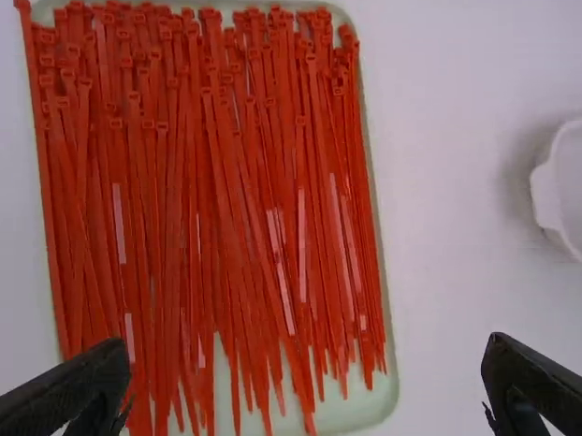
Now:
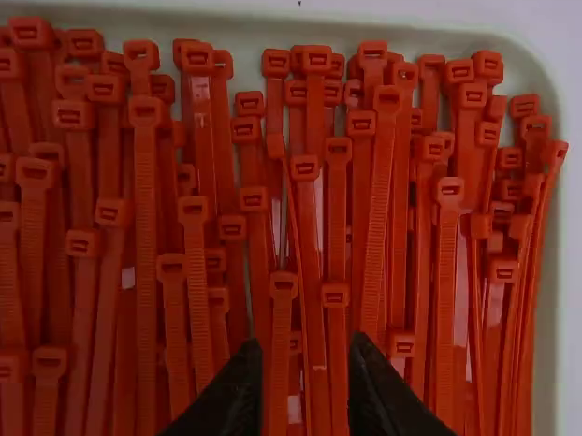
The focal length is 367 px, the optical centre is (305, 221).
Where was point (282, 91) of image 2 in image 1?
[242, 26]
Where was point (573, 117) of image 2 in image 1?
[369, 36]
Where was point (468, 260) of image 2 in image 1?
[324, 89]
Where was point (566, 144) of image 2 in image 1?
[358, 41]
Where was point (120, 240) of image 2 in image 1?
[186, 80]
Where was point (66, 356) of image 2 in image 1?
[168, 124]
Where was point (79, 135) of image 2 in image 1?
[168, 42]
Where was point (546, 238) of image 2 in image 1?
[360, 82]
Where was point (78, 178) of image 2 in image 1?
[168, 58]
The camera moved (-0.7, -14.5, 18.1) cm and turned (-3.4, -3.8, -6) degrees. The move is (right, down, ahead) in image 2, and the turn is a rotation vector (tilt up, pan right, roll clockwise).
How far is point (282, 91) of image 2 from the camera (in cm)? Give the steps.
Same point in image 1: (242, 26)
Lens distortion: small
Without the rotation = (242, 26) rotated by (3.4, 3.8, 6) degrees = (287, -6)
Disparity in y = -6 - 91 = -97 px
Pixels from centre = -6 - 221 = -227 px
Depth = (focal length × move down - pixels from centre × move ahead) / disparity = (367 × (-14.5) - (-227) × 18.1) / (-97) = (-5321.5 - (-4108.7)) / (-97) = -1212.8 / (-97) = 12.5 cm
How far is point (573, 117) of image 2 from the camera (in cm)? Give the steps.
Same point in image 1: (369, 36)
Lens distortion: small
Without the rotation = (369, 36) rotated by (3.4, 3.8, 6) degrees = (418, 14)
Disparity in x = 418 - 573 = -155 px
Pixels from centre = 418 - 305 = 113 px
Depth = (focal length × move right - pixels from centre × move ahead) / disparity = (367 × (-0.7) - 113 × 18.1) / (-155) = (-256.9 - 2045.3) / (-155) = -2302.2 / (-155) = 14.9 cm
